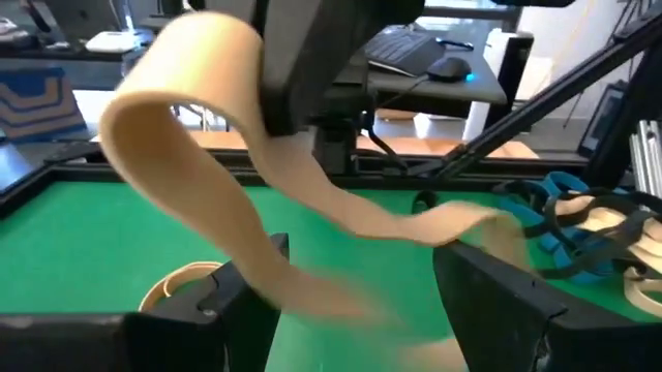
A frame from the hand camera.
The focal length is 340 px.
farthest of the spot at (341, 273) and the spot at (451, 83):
spot at (451, 83)
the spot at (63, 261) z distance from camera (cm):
31.0
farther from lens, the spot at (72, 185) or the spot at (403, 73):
spot at (403, 73)
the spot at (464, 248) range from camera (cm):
8.8
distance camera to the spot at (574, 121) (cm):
281.4
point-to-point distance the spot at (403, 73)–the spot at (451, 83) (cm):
9.6
